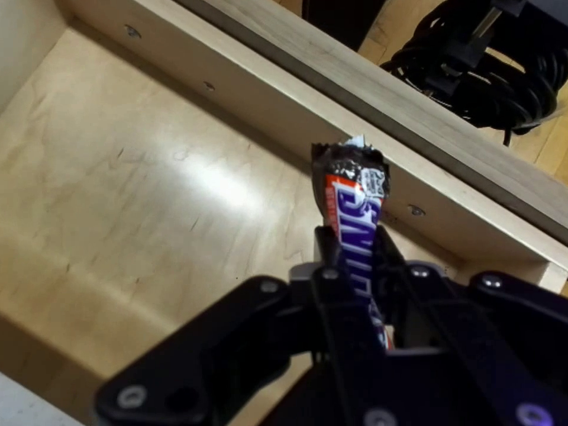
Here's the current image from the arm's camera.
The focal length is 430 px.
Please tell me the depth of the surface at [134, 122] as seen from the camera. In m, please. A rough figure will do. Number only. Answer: 0.31
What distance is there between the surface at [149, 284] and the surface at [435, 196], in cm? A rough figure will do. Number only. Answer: 20
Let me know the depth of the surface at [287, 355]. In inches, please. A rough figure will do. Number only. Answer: 5
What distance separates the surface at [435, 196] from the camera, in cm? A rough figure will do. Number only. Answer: 24
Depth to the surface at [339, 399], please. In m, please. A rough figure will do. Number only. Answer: 0.08
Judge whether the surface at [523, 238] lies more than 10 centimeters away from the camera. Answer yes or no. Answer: yes
